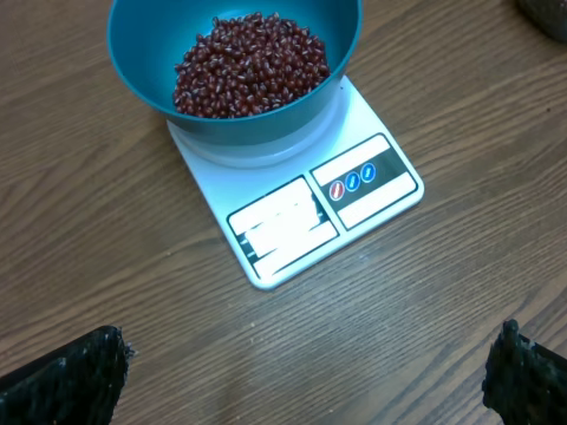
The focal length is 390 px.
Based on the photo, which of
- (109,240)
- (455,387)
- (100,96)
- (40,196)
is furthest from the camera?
(100,96)

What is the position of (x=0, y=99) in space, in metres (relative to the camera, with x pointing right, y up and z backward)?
(-0.267, 0.107, -0.382)

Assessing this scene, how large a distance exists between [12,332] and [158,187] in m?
0.15

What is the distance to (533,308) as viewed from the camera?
0.872ft

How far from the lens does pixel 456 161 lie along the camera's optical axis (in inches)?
12.26

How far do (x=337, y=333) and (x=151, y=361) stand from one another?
13.5cm

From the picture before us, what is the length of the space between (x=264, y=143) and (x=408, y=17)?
22.1cm

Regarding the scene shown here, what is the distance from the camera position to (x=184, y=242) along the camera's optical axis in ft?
1.02

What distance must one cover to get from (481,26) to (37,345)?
47.1 centimetres

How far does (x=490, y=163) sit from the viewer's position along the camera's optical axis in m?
0.31

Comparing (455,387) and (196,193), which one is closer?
(455,387)

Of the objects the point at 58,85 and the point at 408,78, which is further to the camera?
the point at 58,85

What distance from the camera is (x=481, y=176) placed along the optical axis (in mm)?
305

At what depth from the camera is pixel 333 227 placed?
28.7cm

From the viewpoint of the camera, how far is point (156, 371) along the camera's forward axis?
11.05 inches

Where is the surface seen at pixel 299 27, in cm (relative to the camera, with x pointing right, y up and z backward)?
(1.4, 15.1, -31.4)

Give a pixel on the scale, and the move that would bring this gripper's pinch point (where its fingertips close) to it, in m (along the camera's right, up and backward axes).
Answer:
(330, 202), offset (0.030, 0.042, -0.197)

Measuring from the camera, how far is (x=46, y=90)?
0.38 meters
